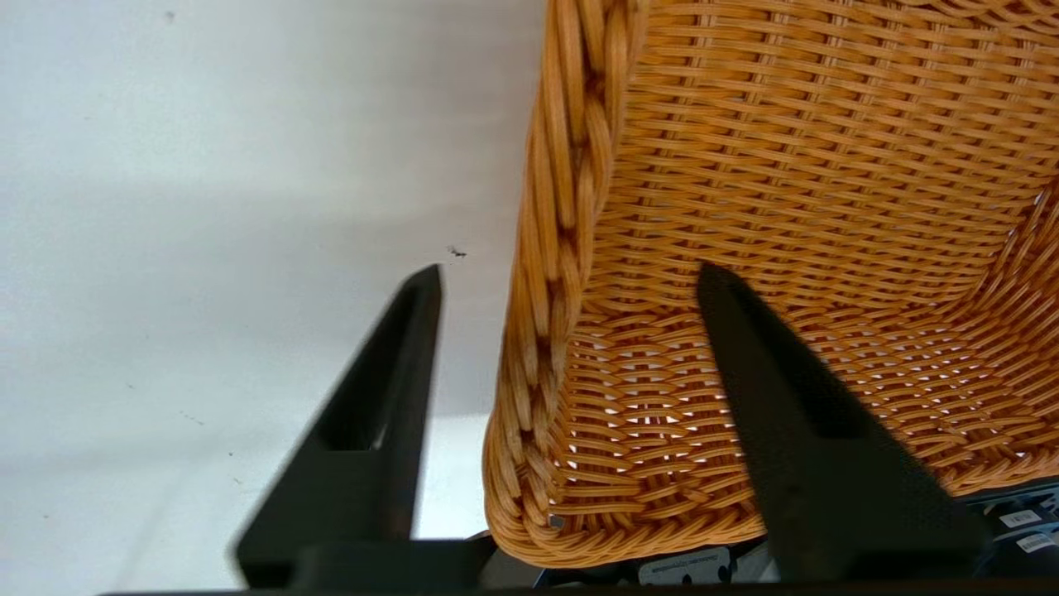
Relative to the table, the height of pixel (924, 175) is 18 mm.
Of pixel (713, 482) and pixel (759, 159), pixel (759, 159) is lower.
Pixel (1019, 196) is 20 mm above the table.
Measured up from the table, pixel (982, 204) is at 19 mm.
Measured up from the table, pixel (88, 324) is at 0 mm.
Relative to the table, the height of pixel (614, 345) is 23 mm.
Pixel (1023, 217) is 21 mm above the table.
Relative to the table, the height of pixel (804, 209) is 16 mm.
